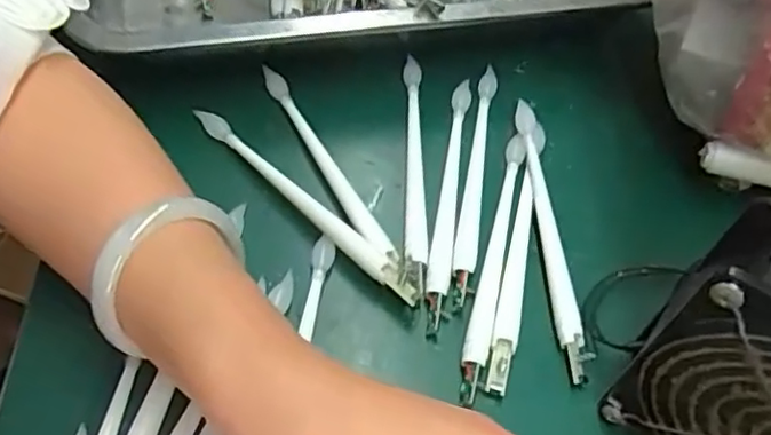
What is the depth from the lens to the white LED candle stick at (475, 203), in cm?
37.6
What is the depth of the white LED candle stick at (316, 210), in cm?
35.1
